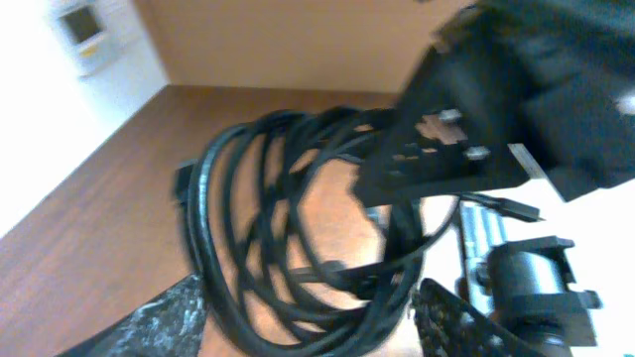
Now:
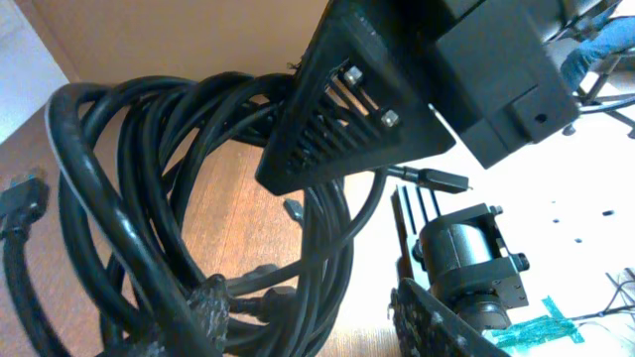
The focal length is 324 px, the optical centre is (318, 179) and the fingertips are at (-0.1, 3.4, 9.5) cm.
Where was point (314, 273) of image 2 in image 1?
[386, 276]
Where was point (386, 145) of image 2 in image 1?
[468, 175]
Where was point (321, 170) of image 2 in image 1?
[408, 189]
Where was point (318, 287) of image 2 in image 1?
[390, 288]
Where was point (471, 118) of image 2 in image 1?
[553, 162]
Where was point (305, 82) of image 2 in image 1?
[404, 118]
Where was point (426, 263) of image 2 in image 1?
[490, 287]
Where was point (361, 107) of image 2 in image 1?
[450, 142]
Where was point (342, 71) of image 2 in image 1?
[438, 113]
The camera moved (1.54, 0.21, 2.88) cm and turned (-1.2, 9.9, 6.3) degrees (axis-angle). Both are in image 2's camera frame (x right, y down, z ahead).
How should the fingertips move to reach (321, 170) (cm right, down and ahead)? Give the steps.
Match in image 1: (408, 189)
Lens distortion: small
Without the rotation = (408, 189) rotated by (1.2, -9.9, -6.3) degrees = (350, 175)
Parallax in x = 350 - 321 = 29 px
Pixels from centre = 350 - 318 = 32 px
Depth = (focal length * move right - pixels from centre * move ahead) / parallax = (324 * 1.54 - 32 * 2.88) / 29 = (498.96 - 92.16) / 29 = 406.8 / 29 = 14.0 cm
Right of the camera = (x - centre x) * depth / focal length = (321 - 318) * 14.0 / 324 = 0.1 cm
Down from the camera = (y - centre y) * depth / focal length = (170 - 179) * 14.0 / 324 = -0.4 cm
From the fingertips = (right, down, depth) - fingertips = (0.1, -0.4, 14.0) - (-0.1, 3.4, 9.5) = (0.2, -3.8, 4.5) cm
If I closed now, would that point be between the fingertips? no
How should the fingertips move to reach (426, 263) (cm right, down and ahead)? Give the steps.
Match in image 1: (490, 287)
Lens distortion: small
Without the rotation = (490, 287) rotated by (1.2, -9.9, -6.3) degrees = (432, 257)
Parallax in x = 432 - 426 = 6 px, too small to triangulate
Depth: about 27.6 cm
Right of the camera = (x - centre x) * depth / focal length = (426 - 318) * 27.6 / 324 = 9.2 cm
Down from the camera = (y - centre y) * depth / focal length = (263 - 179) * 27.6 / 324 = 7.2 cm
From the fingertips = (right, down, depth) - fingertips = (9.2, 7.2, 27.6) - (-0.1, 3.4, 9.5) = (9.3, 3.8, 18.1) cm
If I closed now, would that point be between the fingertips? no
